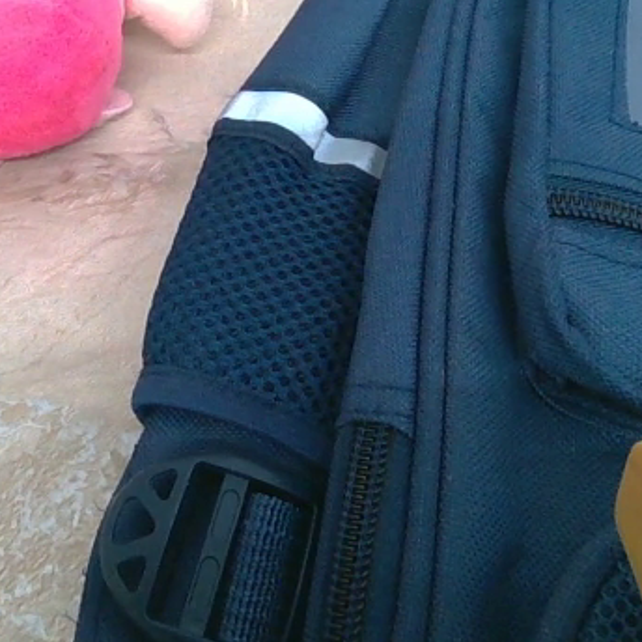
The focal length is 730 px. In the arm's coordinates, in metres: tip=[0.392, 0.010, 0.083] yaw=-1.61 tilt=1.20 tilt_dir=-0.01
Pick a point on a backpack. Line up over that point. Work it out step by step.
Backpack: pixel (516, 224)
Where the gripper would land: (273, 564)
Gap right in the image ≈ 0.045 m
Gap up in the image ≈ 0.051 m
Image right, in the arm's axes = (cos(yaw), sin(yaw)) = (cos(-1.61), sin(-1.61)) = (-0.039, -0.999)
Image up, in the arm's axes = (-sin(yaw), cos(yaw)) = (0.999, -0.039)
Move = gap right × image right + gap up × image up = 0.045 × (-0.039, -0.999) + 0.051 × (0.999, -0.039) = (0.049, -0.047) m
New position = tip + move = (0.392, 0.010) + (0.049, -0.047) = (0.441, -0.037) m
Distance to move = √(0.049² + (-0.047)²) = 0.068 m
Lined up before the move (within 0.02 m)? 0.068 ≥ 0.02, so no
